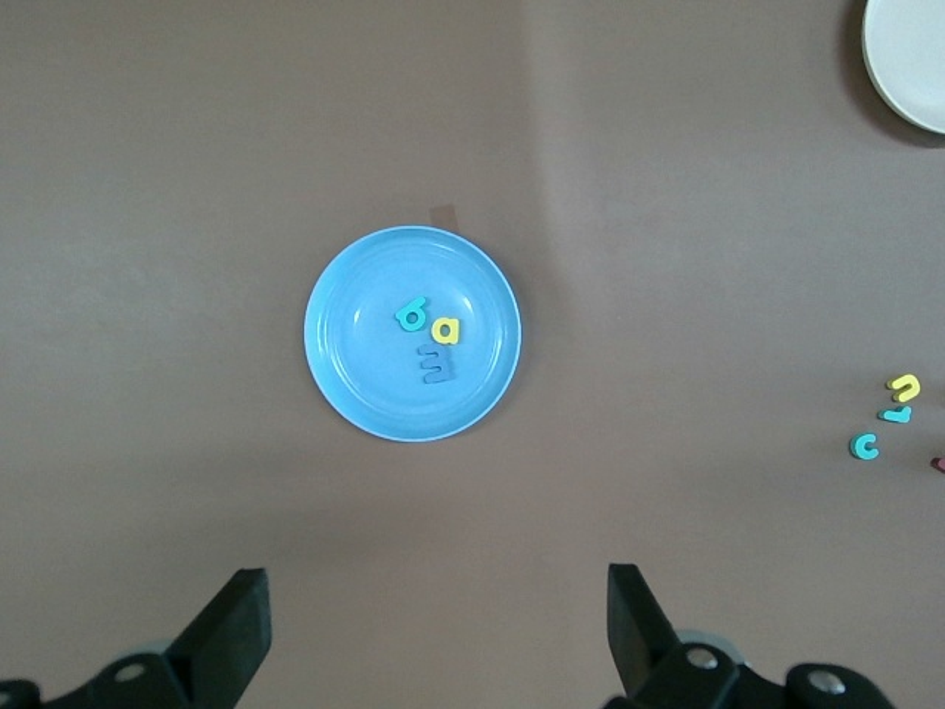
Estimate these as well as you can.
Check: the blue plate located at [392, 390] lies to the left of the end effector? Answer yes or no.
yes
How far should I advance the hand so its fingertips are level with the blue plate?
0.381m
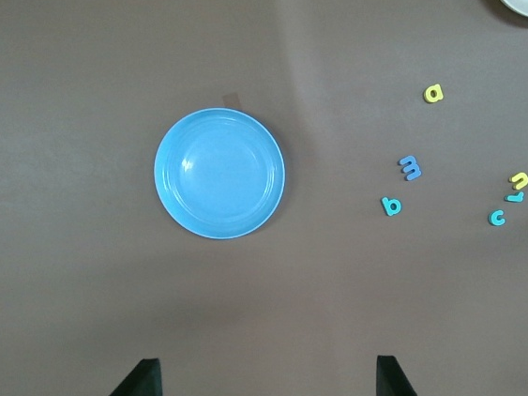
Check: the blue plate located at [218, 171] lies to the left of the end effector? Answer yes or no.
yes
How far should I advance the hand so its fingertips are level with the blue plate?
0.416m
